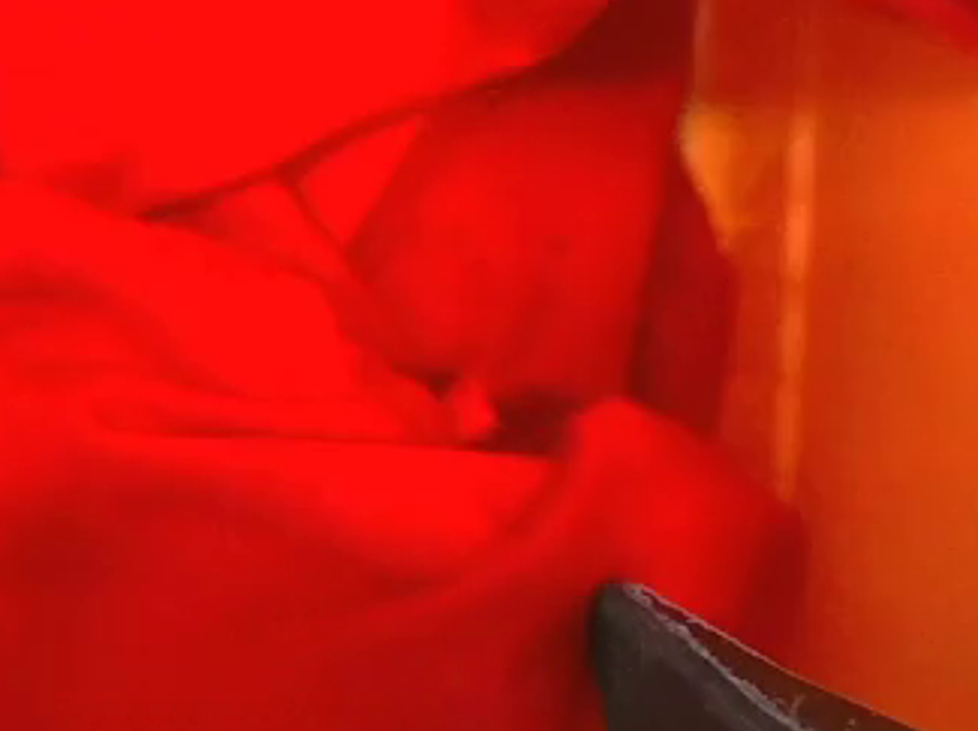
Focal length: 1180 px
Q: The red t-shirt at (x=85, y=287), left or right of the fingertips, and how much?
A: 0.9in to the left, approximately.
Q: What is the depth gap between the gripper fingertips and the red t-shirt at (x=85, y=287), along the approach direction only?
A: Close to 1.5in.
